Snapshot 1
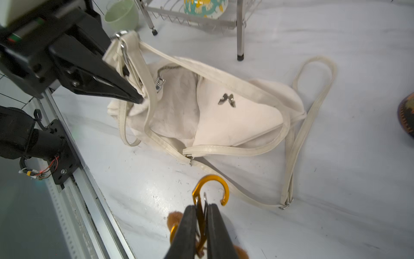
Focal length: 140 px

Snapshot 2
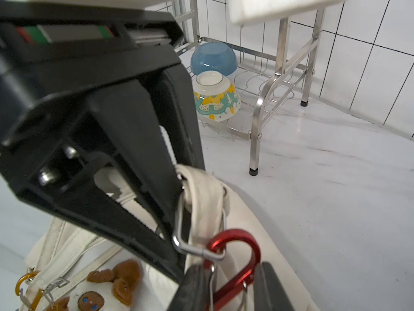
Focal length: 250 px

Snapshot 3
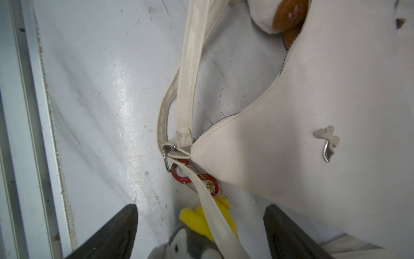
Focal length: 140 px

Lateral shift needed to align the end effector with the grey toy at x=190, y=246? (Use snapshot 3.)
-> left: 0.008 meters
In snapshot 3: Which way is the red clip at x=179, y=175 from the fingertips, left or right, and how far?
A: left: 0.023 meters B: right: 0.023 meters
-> A: left: 0.023 meters
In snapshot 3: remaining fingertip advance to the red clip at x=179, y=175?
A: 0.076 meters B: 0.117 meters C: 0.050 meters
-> C: 0.050 meters
